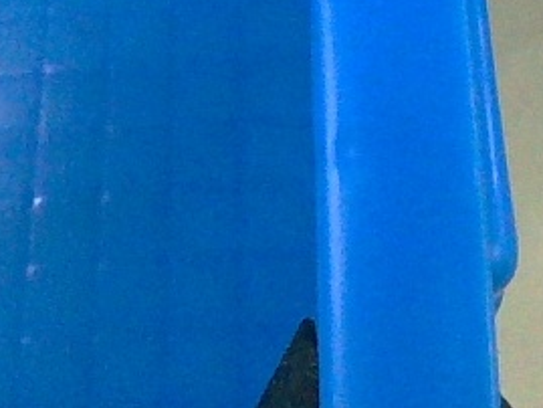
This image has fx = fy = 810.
Q1. Find the real distance, not the image one, between the surface at x=336, y=152 and the surface at x=432, y=168. (Unit: mm)
A1. The distance of the surface at x=336, y=152 from the surface at x=432, y=168 is about 9mm.

Q2. how far apart the surface at x=71, y=130 and the surface at x=328, y=87
(Unit: mm)
A2. As the crow flies, the surface at x=71, y=130 to the surface at x=328, y=87 is 190mm.

Q3. How far from the surface at x=463, y=79 is the surface at x=13, y=102 (mm)?
A3. Taking depth into account, the surface at x=13, y=102 and the surface at x=463, y=79 are 210mm apart.

Q4. Is the surface at x=336, y=152 nearer to the point the photo was taken from than the surface at x=13, y=102? (yes/no)
A4. yes

Q5. Range to the surface at x=71, y=130 (mm)?
A5. From where the picture was taken, the surface at x=71, y=130 is about 253mm away.

